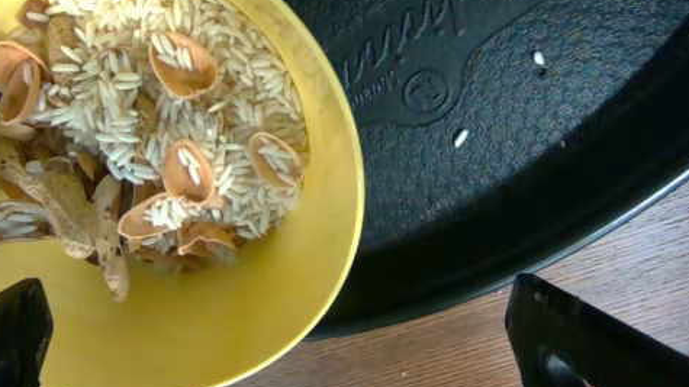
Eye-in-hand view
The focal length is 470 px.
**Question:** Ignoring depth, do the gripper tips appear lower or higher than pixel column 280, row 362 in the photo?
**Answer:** In the photo, the gripper tips appear higher than pixel column 280, row 362.

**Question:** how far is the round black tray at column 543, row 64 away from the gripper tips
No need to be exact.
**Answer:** Around 4 inches, I'd say.

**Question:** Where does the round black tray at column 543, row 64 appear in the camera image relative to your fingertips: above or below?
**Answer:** In the camera image, the round black tray at column 543, row 64 is above the fingertips.

